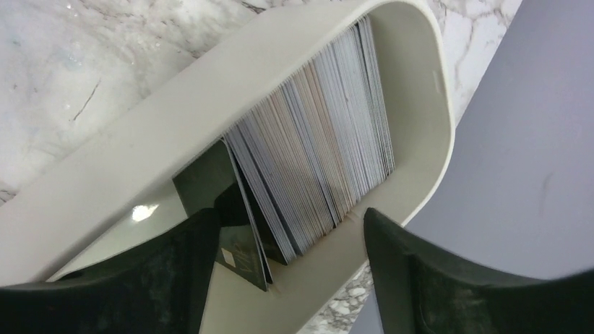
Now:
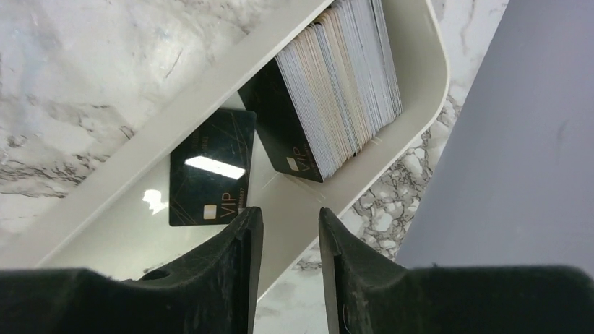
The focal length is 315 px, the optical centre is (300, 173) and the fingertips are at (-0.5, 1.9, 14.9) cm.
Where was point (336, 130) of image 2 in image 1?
[308, 202]
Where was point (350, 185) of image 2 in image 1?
[330, 262]
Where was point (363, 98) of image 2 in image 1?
[347, 162]
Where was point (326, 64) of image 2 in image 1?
[296, 128]
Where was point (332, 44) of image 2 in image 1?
[306, 104]
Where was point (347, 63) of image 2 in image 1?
[325, 123]
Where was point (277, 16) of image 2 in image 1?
[240, 38]
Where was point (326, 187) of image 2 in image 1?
[291, 270]
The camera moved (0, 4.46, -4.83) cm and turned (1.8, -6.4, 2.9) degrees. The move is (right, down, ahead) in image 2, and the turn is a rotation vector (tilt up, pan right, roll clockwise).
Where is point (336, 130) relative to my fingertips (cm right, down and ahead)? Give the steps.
In image 1: (308, 202)
Lens distortion: small
With the camera's turn undone = (308, 202) rotated by (-1.8, 6.4, -2.9) degrees = (345, 211)
Parallax in y = 211 − 130 = 81 px
Pixels from centre = 211 − 173 = 38 px
Depth = (focal length × move down − pixels from centre × move ahead) / parallax = (315 × 4.46 − 38 × (-4.83)) / 81 = (1404.9 − (-183.54)) / 81 = 1588.44 / 81 = 19.6 cm
Right of the camera = (x − centre x) × depth / focal length = (336 − 300) × 19.6 / 315 = 2.2 cm
Down from the camera = (y − centre y) × depth / focal length = (130 − 173) × 19.6 / 315 = -2.7 cm
Offset = (right, down, depth) − fingertips = (2.2, -2.7, 19.6) − (-0.5, 1.9, 14.9) = (2.7, -4.6, 4.7) cm
If I closed now, would that point be between the fingertips? no
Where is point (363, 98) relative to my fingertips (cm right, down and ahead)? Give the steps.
In image 1: (347, 162)
Lens distortion: small
With the camera's turn undone = (347, 162) rotated by (-1.8, 6.4, -2.9) degrees = (383, 168)
Parallax in y = 168 − 98 = 70 px
Pixels from centre = 168 − 173 = -5 px
Depth = (focal length × move down − pixels from centre × move ahead) / parallax = (315 × 4.46 − (-5) × (-4.83)) / 70 = (1404.9 − 24.15) / 70 = 1380.75 / 70 = 19.7 cm
Right of the camera = (x − centre x) × depth / focal length = (363 − 300) × 19.7 / 315 = 3.9 cm
Down from the camera = (y − centre y) × depth / focal length = (98 − 173) × 19.7 / 315 = -4.7 cm
Offset = (right, down, depth) − fingertips = (3.9, -4.7, 19.7) − (-0.5, 1.9, 14.9) = (4.4, -6.6, 4.8) cm
If I closed now, would that point be between the fingertips? no
